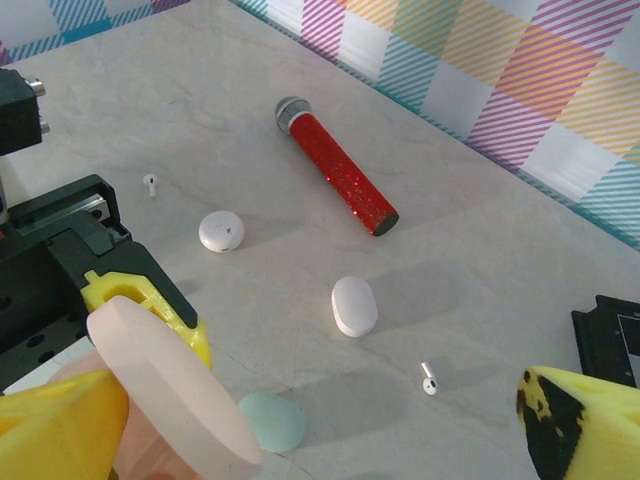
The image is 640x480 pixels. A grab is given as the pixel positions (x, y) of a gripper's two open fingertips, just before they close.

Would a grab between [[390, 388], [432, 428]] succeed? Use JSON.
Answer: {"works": false, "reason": "misses"}

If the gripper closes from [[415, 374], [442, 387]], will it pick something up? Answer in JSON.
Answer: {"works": true}

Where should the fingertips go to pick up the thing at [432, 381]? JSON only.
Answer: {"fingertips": [[417, 379], [439, 387]]}

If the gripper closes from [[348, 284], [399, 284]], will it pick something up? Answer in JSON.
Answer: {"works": false, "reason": "finger_hits_object"}

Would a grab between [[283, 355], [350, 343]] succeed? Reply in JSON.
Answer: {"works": false, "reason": "finger_hits_object"}

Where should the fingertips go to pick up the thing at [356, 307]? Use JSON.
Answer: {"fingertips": [[322, 316], [380, 305]]}

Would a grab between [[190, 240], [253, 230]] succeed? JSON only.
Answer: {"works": true}

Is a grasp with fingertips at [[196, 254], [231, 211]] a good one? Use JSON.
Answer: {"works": true}

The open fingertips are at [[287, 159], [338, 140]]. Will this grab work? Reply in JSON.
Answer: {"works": true}

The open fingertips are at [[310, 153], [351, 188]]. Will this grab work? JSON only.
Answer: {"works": false, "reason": "too_narrow"}

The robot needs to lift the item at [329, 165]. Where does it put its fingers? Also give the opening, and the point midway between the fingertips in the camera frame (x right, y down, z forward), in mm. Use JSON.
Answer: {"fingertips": [[293, 167], [351, 155]], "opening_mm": 81, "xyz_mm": [10, -104, 509]}

